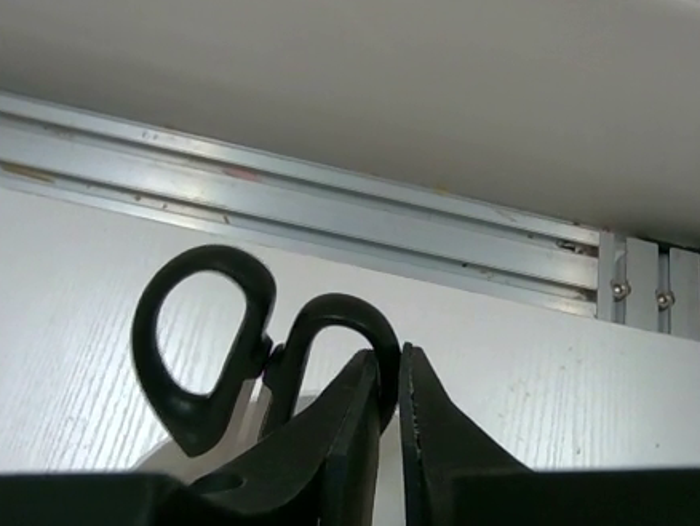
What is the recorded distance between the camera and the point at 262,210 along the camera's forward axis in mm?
369

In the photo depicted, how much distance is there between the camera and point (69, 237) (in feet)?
1.083

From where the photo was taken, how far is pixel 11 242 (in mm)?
327

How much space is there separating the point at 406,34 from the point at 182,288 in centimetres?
16.5

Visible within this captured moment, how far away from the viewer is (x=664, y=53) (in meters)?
0.272

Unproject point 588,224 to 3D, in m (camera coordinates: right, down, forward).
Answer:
(0.157, -0.025, 0.403)

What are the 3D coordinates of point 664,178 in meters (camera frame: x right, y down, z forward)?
(0.180, -0.049, 0.348)

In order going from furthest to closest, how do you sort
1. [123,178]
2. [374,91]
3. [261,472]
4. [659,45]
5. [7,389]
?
[123,178] → [374,91] → [7,389] → [659,45] → [261,472]

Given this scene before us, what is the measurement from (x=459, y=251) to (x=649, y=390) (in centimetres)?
13.1

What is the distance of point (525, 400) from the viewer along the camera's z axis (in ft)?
1.043

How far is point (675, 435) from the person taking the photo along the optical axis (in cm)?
31.7

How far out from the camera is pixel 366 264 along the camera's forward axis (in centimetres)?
36.2

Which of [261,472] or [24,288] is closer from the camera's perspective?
[261,472]

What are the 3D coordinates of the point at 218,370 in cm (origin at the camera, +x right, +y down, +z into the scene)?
(-6.3, 5.2, 31.2)

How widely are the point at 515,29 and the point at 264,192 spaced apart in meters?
0.167

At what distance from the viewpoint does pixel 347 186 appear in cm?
38.0

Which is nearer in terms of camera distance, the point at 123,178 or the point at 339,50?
the point at 339,50

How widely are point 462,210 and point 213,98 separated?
0.514ft

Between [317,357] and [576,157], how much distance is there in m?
0.181

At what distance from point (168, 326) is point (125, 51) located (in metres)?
0.146

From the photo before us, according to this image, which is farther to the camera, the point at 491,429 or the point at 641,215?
the point at 641,215

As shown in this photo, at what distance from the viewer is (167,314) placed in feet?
1.050

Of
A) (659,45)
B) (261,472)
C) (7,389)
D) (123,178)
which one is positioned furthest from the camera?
(123,178)
